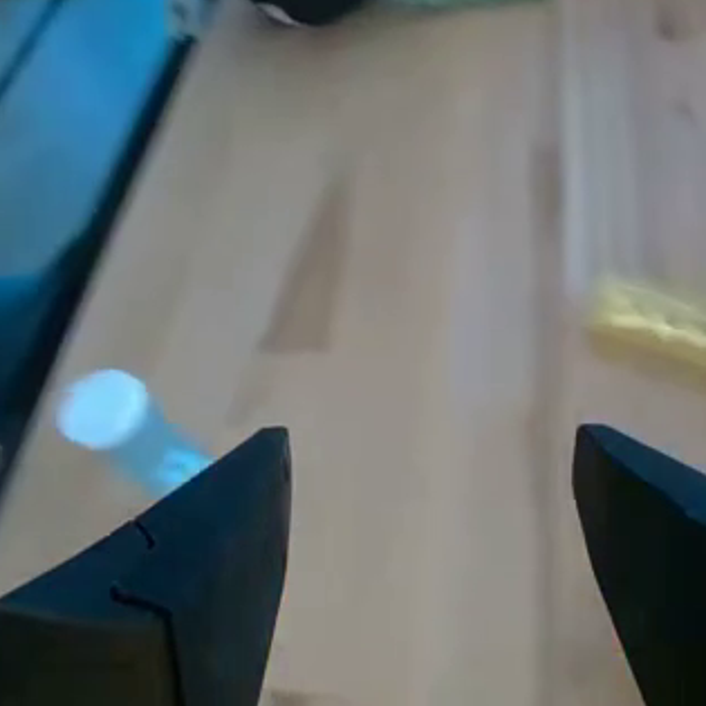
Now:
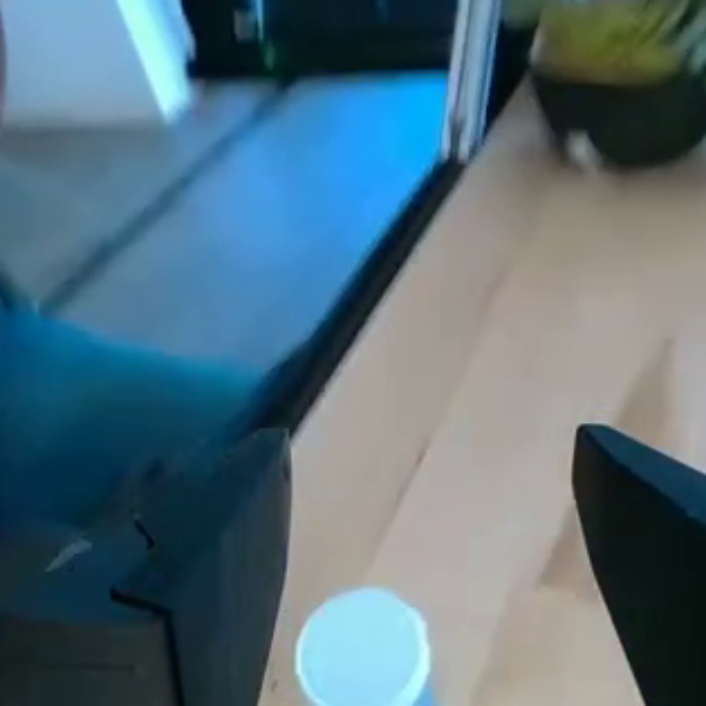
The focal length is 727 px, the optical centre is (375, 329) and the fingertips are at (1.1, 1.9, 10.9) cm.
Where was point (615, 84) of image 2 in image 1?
out of view
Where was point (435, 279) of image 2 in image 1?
[183, 148]
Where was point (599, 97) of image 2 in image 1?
out of view
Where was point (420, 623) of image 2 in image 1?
[140, 384]
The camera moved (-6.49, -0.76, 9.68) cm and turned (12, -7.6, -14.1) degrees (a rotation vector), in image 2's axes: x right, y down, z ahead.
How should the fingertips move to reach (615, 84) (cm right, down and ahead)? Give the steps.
In image 1: out of view, so can't triangulate
Depth by eye ≈ 32.1 cm
Right of the camera = (x - centre x) · depth / focal length = (615 - 375) · 32.1 / 727 = 10.6 cm
Down from the camera = (y - centre y) · depth / focal length = (84 - 329) · 32.1 / 727 = -10.8 cm
Offset = (right, down, depth) - fingertips = (10.6, -10.8, 32.1) - (1.1, 1.9, 10.9) = (9.5, -12.7, 21.2) cm
Between the fingers? no
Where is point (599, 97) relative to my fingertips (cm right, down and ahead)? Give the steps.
In image 1: out of view, so can't triangulate
Depth by eye ≈ 32.9 cm
Right of the camera = (x - centre x) · depth / focal length = (599 - 375) · 32.9 / 727 = 10.1 cm
Down from the camera = (y - centre y) · depth / focal length = (97 - 329) · 32.9 / 727 = -10.5 cm
Offset = (right, down, depth) - fingertips = (10.1, -10.5, 32.9) - (1.1, 1.9, 10.9) = (9.0, -12.4, 22.0) cm
Between the fingers? no
